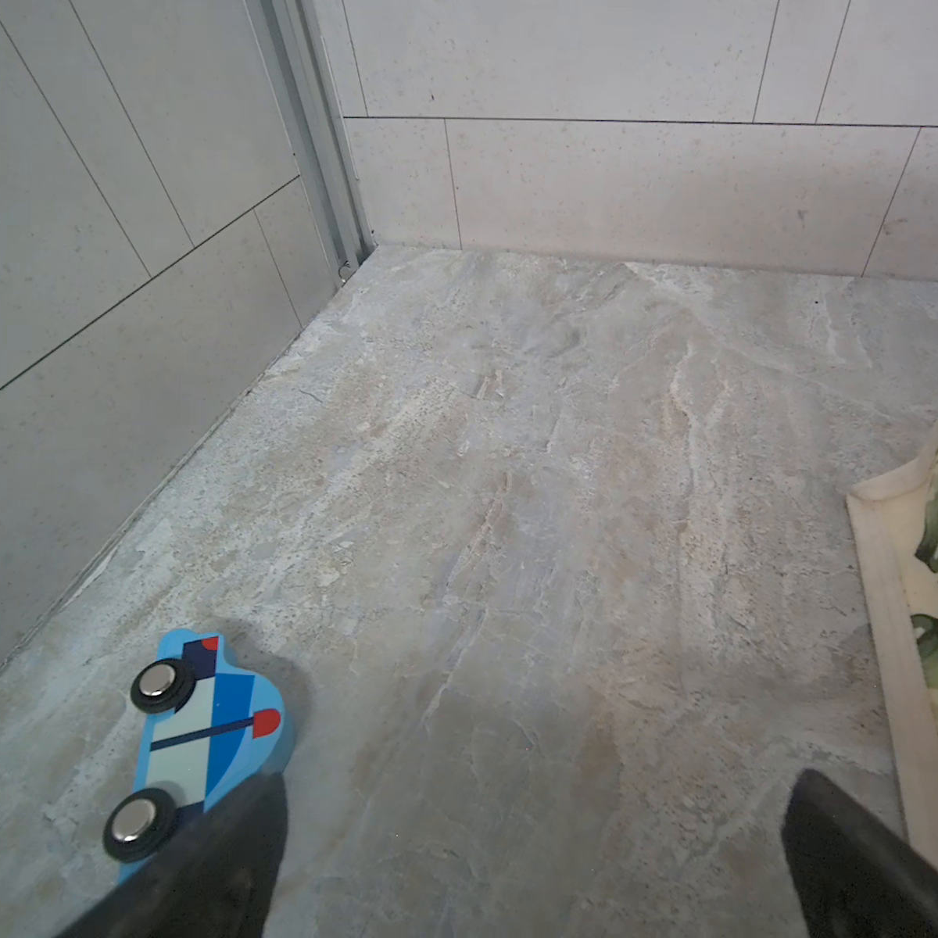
[INFO] the blue toy car near (205, 730) observed depth: 0.159m
[INFO] L/R offset to the blue toy car near (205, 730): left: 0.100m
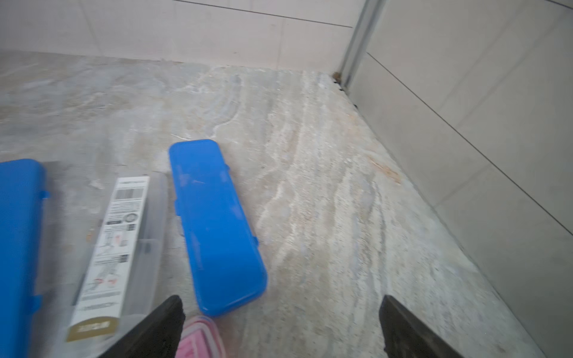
[INFO] the blue case near (217, 225) observed depth: 0.166m
[INFO] L/R offset to the blue case near (217, 225): left: 0.052m
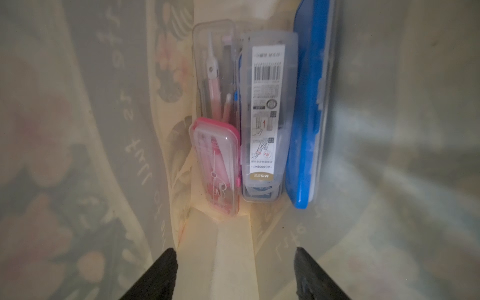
[INFO] the blue case near (308, 104) observed depth: 0.128m
[INFO] L/R offset to the pink compass near (215, 75): left: 0.023m
